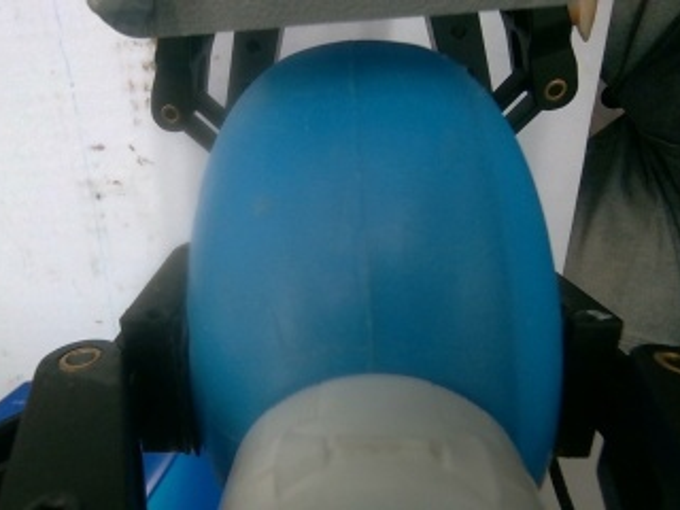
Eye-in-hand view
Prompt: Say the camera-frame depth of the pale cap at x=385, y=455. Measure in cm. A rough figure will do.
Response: 5 cm, roughly.

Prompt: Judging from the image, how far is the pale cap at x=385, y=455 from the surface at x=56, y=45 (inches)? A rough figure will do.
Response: Around 12 in, point to point.

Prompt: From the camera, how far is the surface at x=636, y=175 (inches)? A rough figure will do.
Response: It's about 16 in away.

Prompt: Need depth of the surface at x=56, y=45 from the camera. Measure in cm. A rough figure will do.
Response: The surface at x=56, y=45 sits about 26 cm away.

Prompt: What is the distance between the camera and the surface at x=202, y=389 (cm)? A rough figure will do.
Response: The camera is 7 cm from the surface at x=202, y=389.

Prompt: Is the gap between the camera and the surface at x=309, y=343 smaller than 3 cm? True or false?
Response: false

